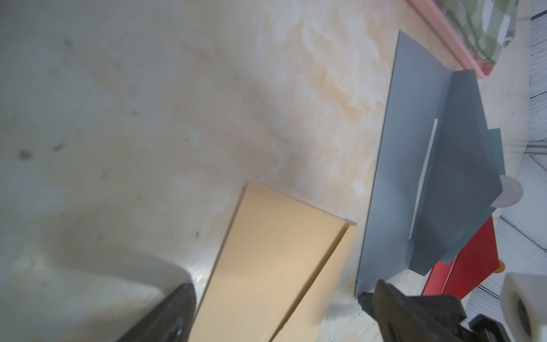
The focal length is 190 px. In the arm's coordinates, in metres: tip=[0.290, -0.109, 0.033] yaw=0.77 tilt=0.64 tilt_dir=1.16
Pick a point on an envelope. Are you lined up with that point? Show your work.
Envelope: at (287, 245)
Where the gripper would land, going straight down: (257, 263)
Error right in the picture ≈ 0.022 m
Error up in the picture ≈ 0.004 m
Picture right, in the arm's axes = (cos(yaw), sin(yaw)) = (cos(0.77), sin(0.77)) = (0.718, 0.696)
Picture up, in the arm's axes = (-sin(yaw), cos(yaw)) = (-0.696, 0.718)
Move = error right × picture right + error up × picture up = 0.022 × (0.718, 0.696) + 0.004 × (-0.696, 0.718) = (0.013, 0.018) m
Goal = tip + move = (0.290, -0.109) + (0.013, 0.018) = (0.303, -0.091) m
Distance to move = √(0.013² + 0.018²) = 0.022 m
Lined up (within 0.02 m)? 0.022 ≥ 0.02, so no
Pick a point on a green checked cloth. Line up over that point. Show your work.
Green checked cloth: at (483, 20)
Where the gripper would land, going straight down: (257, 263)
Error right in the picture ≈ 0.231 m
Error up in the picture ≈ 0.165 m
Picture right, in the arm's axes = (cos(yaw), sin(yaw)) = (cos(0.77), sin(0.77)) = (0.718, 0.696)
Picture up, in the arm's axes = (-sin(yaw), cos(yaw)) = (-0.696, 0.718)
Move = error right × picture right + error up × picture up = 0.231 × (0.718, 0.696) + 0.165 × (-0.696, 0.718) = (0.051, 0.279) m
Goal = tip + move = (0.290, -0.109) + (0.051, 0.279) = (0.341, 0.170) m
Distance to move = √(0.051² + 0.279²) = 0.284 m
Lined up before moving (within 0.02 m)? 0.284 ≥ 0.02, so no
